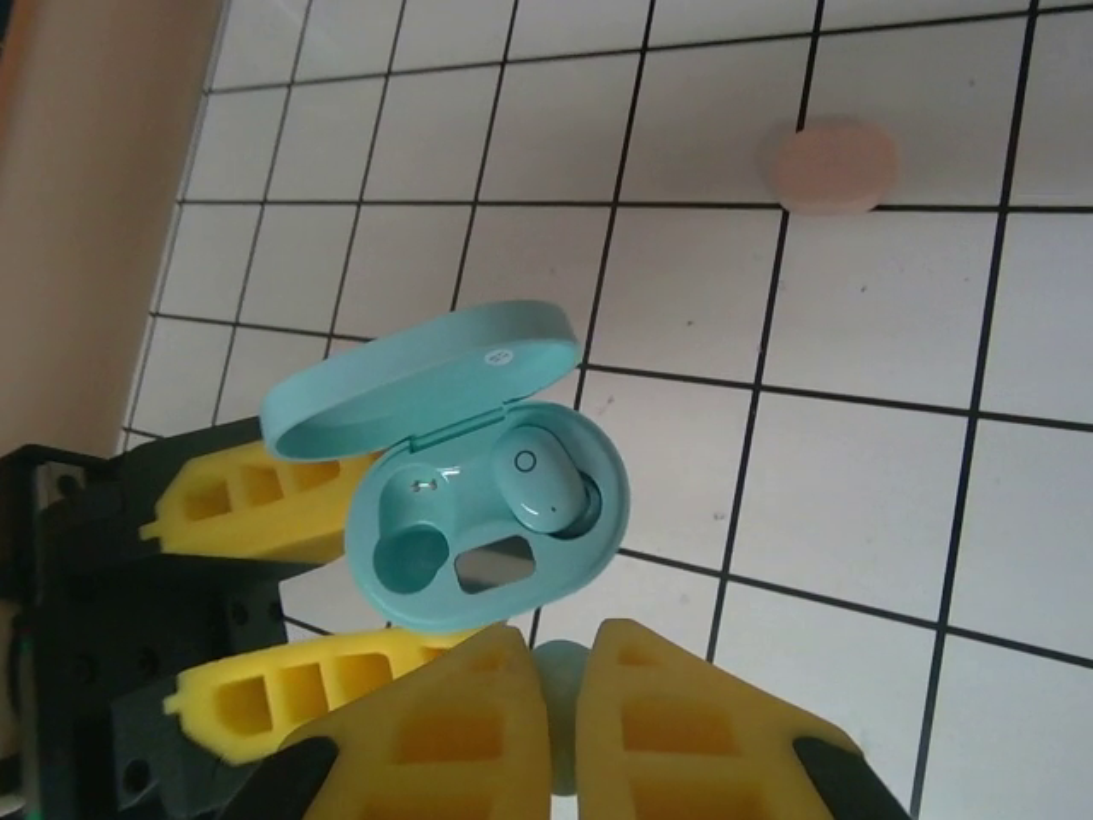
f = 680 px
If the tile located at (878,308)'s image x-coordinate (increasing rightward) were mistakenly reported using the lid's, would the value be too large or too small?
Too small
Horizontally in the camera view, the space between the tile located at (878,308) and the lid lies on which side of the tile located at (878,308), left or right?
Left
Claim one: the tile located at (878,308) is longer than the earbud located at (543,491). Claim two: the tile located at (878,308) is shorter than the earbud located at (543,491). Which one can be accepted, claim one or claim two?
Claim one
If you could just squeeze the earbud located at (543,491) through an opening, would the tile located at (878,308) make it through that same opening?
No
